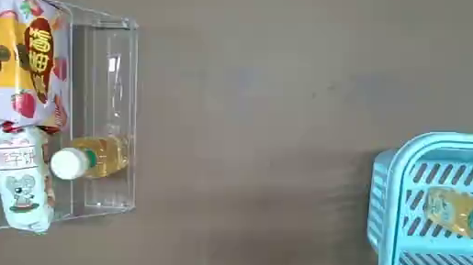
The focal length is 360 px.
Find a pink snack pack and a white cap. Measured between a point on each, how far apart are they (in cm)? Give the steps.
Pink snack pack: pixel (28, 59), depth ≈ 44.1 cm
White cap: pixel (70, 162), depth ≈ 45.3 cm
Offset in the image plane ≈ 13.9 cm
Depth offset = 45.3 − 44.1 = 1.2 cm
Straight-line distance = √(offset in the image plane² + depth offset²) = √(13.9² + 1.2²) = 14.0 cm
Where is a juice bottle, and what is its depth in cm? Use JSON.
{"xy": [470, 215], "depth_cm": 49.1}
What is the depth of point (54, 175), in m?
0.512
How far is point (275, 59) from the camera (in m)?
0.586
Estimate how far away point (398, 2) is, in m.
0.568
